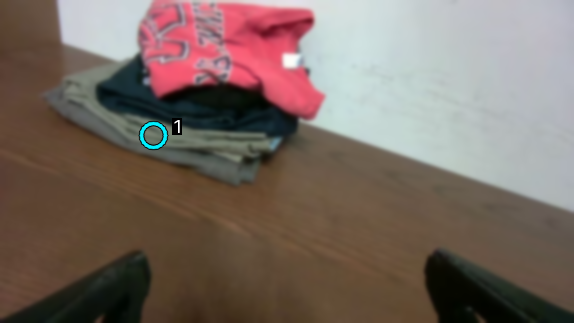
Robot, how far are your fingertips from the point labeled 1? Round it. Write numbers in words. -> thirty-four centimetres
